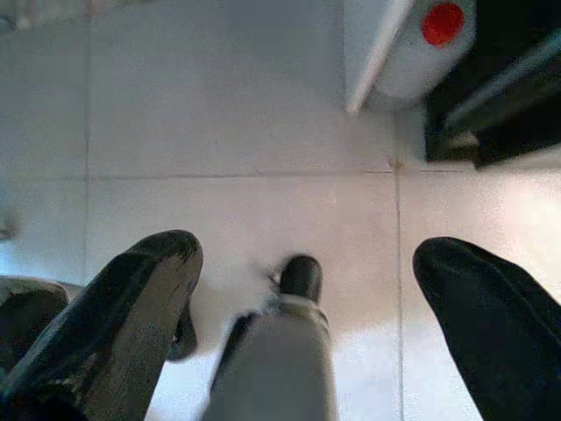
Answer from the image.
pixel (449, 321) depth estimate	8.8 cm
pixel (503, 99) observed depth	38.7 cm
less depth (pixel (437, 157) vs pixel (509, 89))	Pixel (509, 89)
distance from camera to pixel (345, 85)	62.0 cm
pixel (305, 146) z-depth	62.9 cm
pixel (352, 336) depth (from camera)	62.0 cm
point-to-point distance pixel (509, 89)–pixel (503, 99)	1.4 cm
